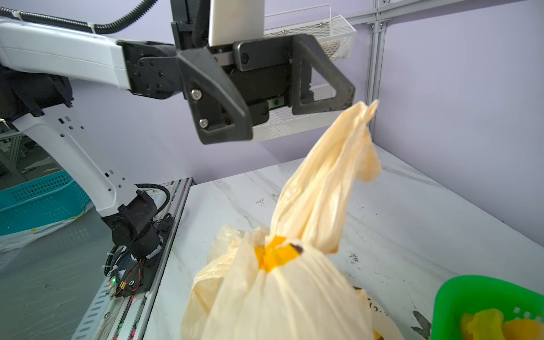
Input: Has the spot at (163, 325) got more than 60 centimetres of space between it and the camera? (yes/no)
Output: no
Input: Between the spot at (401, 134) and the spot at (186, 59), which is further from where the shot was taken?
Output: the spot at (401, 134)
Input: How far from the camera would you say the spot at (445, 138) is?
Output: approx. 48.1 centimetres
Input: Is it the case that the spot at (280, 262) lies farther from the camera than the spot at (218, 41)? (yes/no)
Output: no
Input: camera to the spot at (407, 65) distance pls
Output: approx. 54.8 centimetres
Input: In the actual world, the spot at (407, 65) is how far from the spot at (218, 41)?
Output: approx. 61.8 centimetres
